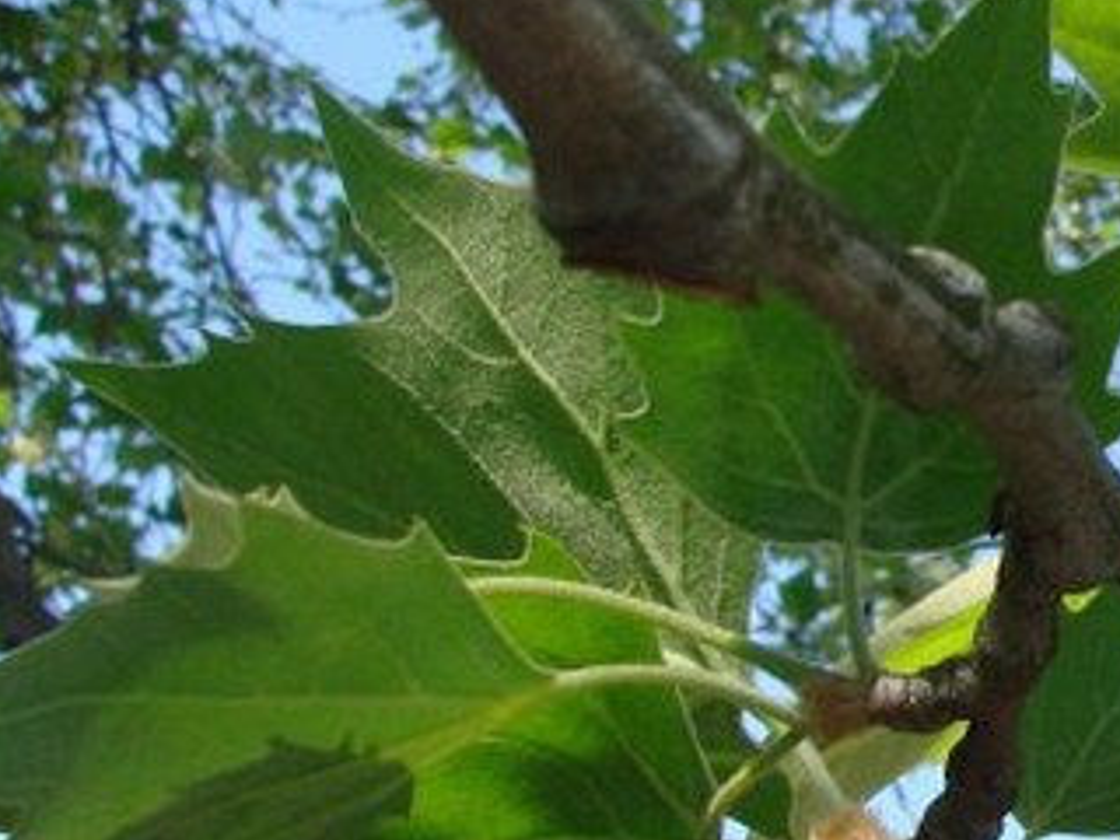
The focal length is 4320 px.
Looking at this photo, what's the depth of the young leaf at pixel 449,393? No need to be exact.
Answer: roughly 603 mm
From this vantage point, how far off is point 246,607? No need to be exact.
Answer: roughly 517 mm
Between point 614,211 and point 313,680, which is nearer the lens?
Answer: point 614,211
Estimate the camera's range to point 684,99. No need to be exact.
Answer: roughly 450 mm
